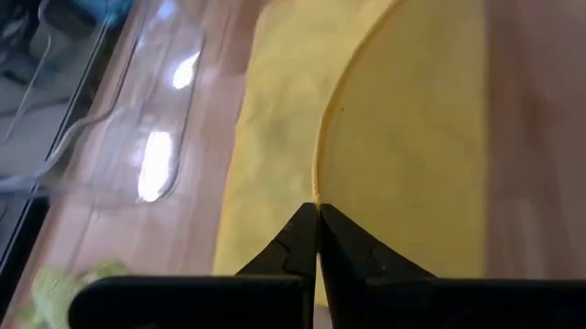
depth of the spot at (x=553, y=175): 16 centimetres
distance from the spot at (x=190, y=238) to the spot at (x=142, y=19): 36 centimetres
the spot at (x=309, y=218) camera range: 9 centimetres
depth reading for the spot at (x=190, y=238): 25 centimetres
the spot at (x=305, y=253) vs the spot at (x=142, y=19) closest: the spot at (x=305, y=253)
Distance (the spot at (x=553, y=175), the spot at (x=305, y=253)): 16 centimetres
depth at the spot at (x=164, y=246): 26 centimetres
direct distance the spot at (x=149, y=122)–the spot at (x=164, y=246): 15 centimetres
